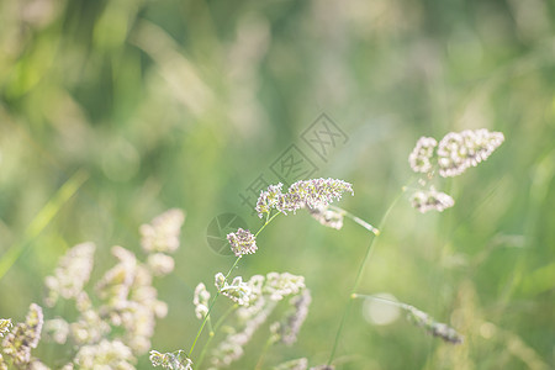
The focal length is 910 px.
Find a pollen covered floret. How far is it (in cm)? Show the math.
Pixel: (465, 149)
Opposite edges: (438, 164), (502, 133)
Apparent size = sqrt((502 - 438)**2 + (164 - 133)**2) = 71 px
True size ~ 3.1 cm
Depth = focal length * true size / apparent size = 910 * 3.1 / 71 = 39.7 cm
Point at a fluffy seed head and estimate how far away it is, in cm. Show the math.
Pixel: (433, 326)
Opposite edges: (406, 308), (461, 342)
Apparent size = sqrt((461 - 406)**2 + (342 - 308)**2) = 65 px
True size ~ 2.8 cm
Depth = focal length * true size / apparent size = 910 * 2.8 / 65 = 39.2 cm
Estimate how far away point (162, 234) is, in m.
0.46
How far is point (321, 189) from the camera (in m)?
0.38
